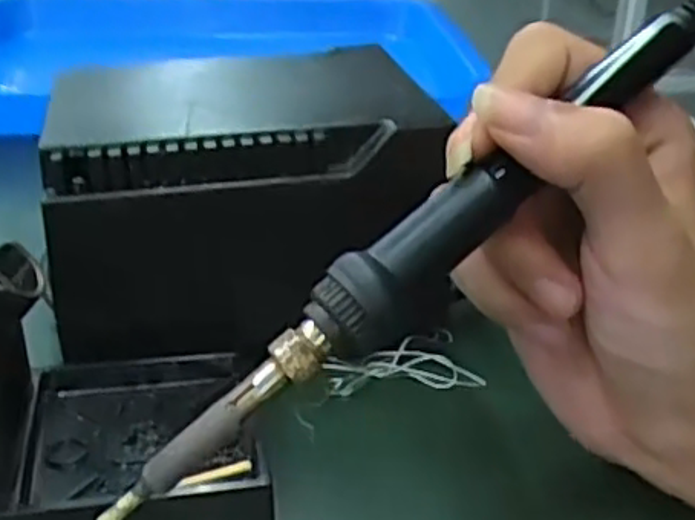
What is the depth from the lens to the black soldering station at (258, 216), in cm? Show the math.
Edge pixels: (40, 175), (443, 175)
True size across the view ≈ 15.2 cm
Apparent size = 443 - 40 = 403 px
Focal length ≈ 880 px
Distance = focal length * true size / apparent size = 880 * 15.2 / 403 = 33.2 cm
